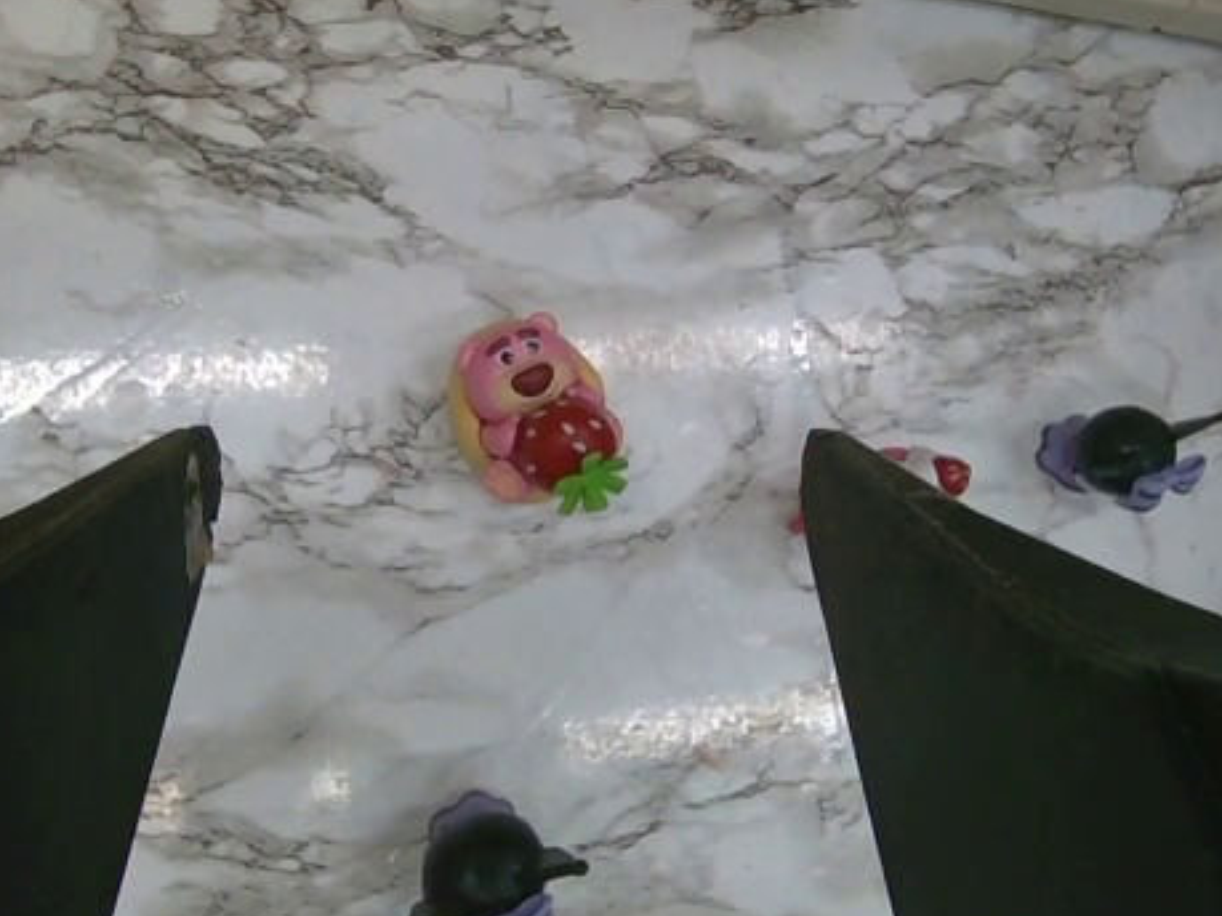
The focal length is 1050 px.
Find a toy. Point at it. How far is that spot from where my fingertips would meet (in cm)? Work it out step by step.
Where the fingertips would meet: at (505, 456), depth: about 14.9 cm
Toy: at (485, 858), depth: about 29.7 cm
Ahead = object depth - fingertip depth = 29.7 - 14.9 = 14.8 cm
Right of the fingertips: about -1.2 cm
Down from the fingertips: about 13.4 cm
Distance = sqrt(ahead^2 + right^2 + down^2) = sqrt(14.8^2 + (-1.2)^2 + 13.4^2) = 20.0 cm
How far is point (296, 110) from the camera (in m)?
0.365
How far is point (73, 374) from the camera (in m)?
0.337
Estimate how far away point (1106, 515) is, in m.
0.414
